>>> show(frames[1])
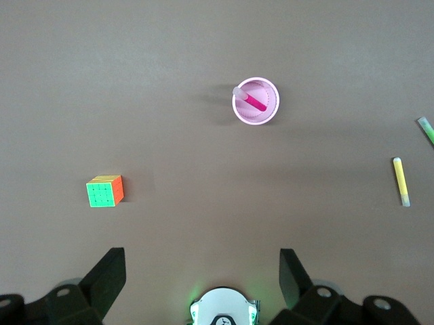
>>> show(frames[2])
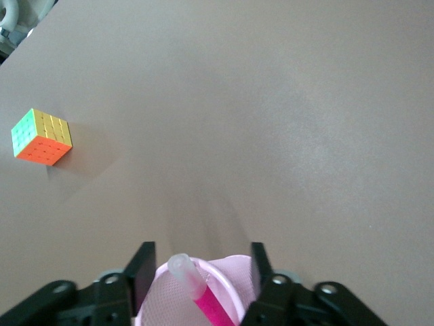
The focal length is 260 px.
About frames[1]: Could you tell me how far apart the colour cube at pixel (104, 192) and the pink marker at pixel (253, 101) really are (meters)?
0.389 m
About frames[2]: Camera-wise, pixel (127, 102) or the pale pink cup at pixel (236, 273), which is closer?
the pale pink cup at pixel (236, 273)
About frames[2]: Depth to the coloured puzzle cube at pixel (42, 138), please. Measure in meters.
0.396 m
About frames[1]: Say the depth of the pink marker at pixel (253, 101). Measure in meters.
0.542 m
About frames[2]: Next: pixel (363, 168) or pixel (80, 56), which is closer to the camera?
pixel (363, 168)
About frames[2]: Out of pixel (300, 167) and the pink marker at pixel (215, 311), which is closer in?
the pink marker at pixel (215, 311)
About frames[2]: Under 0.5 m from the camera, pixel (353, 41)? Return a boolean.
true
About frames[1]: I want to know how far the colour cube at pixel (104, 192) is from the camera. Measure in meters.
0.599 m
